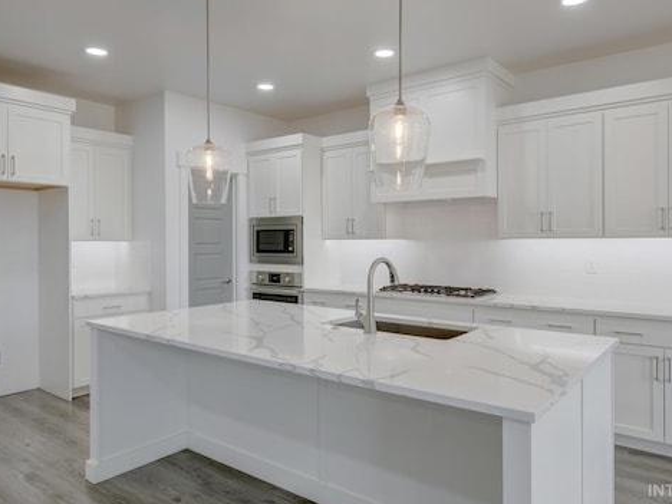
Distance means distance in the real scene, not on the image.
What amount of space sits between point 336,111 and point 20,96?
2893 millimetres

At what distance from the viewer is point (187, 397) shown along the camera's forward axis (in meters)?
3.27

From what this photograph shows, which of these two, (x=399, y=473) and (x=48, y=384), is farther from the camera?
(x=48, y=384)

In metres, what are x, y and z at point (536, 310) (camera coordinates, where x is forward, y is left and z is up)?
(3.62, -1.40, -0.41)

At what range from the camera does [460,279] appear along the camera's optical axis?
14.9ft

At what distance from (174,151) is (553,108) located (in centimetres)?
320

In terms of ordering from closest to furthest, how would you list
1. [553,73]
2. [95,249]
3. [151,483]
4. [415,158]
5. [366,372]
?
[366,372] → [415,158] → [151,483] → [553,73] → [95,249]

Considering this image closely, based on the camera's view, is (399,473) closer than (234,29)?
Yes

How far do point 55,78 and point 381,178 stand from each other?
11.4 feet

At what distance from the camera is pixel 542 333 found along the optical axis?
2375 mm

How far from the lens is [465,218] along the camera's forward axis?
450 centimetres

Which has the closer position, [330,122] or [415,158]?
[415,158]

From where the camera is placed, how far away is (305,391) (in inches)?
103

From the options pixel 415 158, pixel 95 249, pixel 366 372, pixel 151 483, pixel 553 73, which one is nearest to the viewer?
pixel 366 372

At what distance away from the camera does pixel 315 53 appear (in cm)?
380

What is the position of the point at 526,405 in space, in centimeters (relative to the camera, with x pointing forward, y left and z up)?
(140, -51, -41)

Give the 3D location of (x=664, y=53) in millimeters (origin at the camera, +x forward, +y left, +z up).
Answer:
(3626, -2294, 1386)

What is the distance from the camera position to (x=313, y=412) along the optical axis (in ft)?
8.50

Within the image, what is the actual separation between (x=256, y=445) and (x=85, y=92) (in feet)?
11.9

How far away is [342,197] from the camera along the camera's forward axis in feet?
16.3

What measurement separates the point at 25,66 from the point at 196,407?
9.69 feet

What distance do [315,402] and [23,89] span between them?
11.0ft

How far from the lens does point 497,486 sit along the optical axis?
2.03 metres
